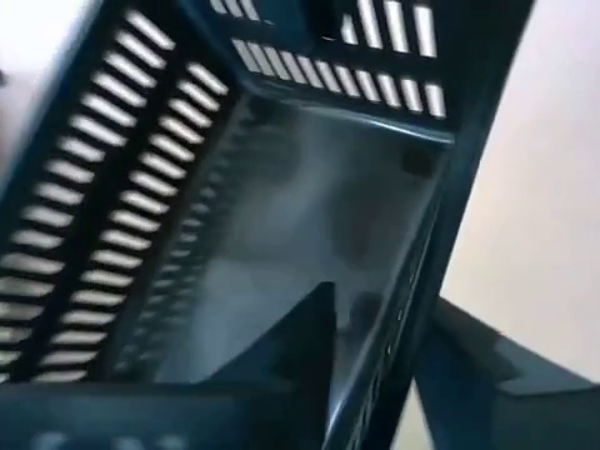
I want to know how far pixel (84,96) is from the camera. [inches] 5.2 in.
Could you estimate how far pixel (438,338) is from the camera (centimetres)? 7.6 cm.
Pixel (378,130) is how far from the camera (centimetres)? 17.0 cm.
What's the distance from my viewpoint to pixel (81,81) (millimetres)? 131 mm.
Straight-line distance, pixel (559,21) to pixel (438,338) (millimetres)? 339 mm.
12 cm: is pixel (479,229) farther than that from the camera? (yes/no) Yes.
